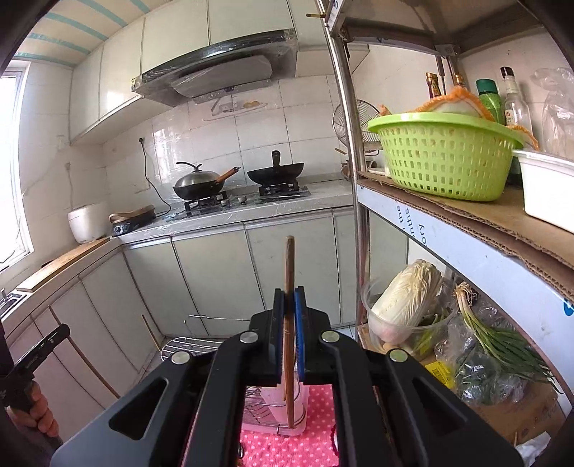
Give me the direct distance from the point at x=316, y=101 to the pale pink holder near x=276, y=398. No need to be exact. Write 'null' for anything that's not in the picture. Answer: 155 centimetres
Determine the distance from the point at x=204, y=89 to the point at x=154, y=85. No need to be exact. Answer: 37 centimetres
Where in the image can you see a green basket? Write 'null' for anything that's not in the picture. Answer: x=444, y=158
Estimate how far from the lens the point at x=404, y=109 is. No need to be exact. Answer: 76 centimetres
How far does the point at x=187, y=309 sit from the steel shelf post near x=353, y=179? No need to be exact. Write 'null' for anything that's not in the picture. Answer: 114 centimetres
